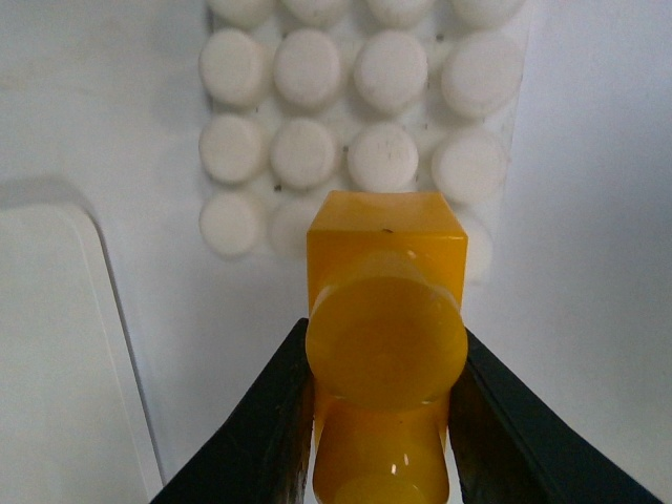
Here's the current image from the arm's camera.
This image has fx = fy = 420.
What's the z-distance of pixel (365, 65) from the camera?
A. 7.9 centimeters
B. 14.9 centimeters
B.
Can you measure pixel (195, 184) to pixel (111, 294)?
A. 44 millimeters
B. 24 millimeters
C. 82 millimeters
C.
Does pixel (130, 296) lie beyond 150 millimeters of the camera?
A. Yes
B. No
A.
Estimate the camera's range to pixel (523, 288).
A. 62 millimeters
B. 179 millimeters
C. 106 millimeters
B.
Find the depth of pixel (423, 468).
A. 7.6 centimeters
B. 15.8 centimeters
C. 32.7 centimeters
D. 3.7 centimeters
A.
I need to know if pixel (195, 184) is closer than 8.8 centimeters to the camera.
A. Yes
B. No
B.
